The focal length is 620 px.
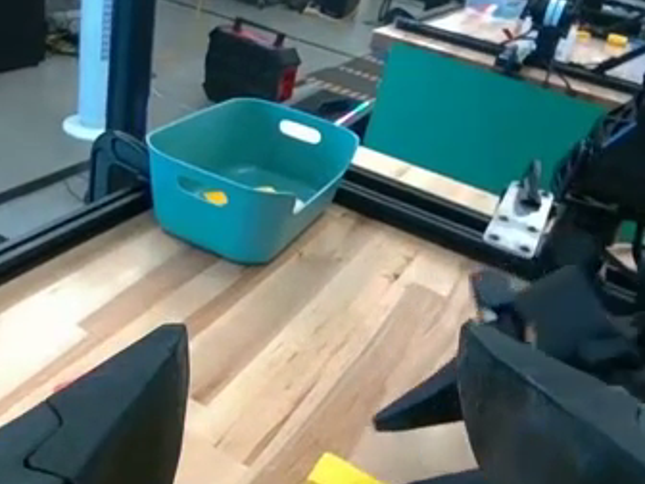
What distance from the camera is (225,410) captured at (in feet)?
1.269

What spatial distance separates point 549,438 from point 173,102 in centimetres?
325.2

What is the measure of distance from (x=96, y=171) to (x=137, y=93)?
1611 millimetres

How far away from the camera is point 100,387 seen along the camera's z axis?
0.251ft

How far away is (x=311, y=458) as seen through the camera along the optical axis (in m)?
0.370

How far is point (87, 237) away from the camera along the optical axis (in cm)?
51.2

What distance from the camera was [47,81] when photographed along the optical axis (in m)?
3.180

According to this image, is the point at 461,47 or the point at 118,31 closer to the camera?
the point at 461,47

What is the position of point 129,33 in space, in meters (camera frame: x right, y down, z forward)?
(-0.631, -0.679, 1.986)

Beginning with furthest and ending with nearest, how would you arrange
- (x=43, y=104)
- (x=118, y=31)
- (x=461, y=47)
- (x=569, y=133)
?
(x=43, y=104), (x=118, y=31), (x=461, y=47), (x=569, y=133)

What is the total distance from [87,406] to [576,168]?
0.569 metres

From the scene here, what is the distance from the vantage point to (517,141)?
4.955 feet

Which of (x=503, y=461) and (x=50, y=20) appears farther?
(x=50, y=20)

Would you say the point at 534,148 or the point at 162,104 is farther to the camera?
the point at 162,104

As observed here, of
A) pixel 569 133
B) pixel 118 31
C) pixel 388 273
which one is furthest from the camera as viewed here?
pixel 118 31

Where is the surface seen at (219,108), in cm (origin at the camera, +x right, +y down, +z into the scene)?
(-10.6, -13.6, 63.0)

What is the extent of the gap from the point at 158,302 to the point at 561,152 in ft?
4.029

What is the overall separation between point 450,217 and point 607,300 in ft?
0.566

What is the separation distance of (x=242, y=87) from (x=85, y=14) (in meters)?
0.959

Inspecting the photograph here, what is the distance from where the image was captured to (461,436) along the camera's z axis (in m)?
0.415

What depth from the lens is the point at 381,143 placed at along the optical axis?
1709 millimetres

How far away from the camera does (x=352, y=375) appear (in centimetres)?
44.2

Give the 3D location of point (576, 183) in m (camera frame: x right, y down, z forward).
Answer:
(0.223, -0.052, 0.567)
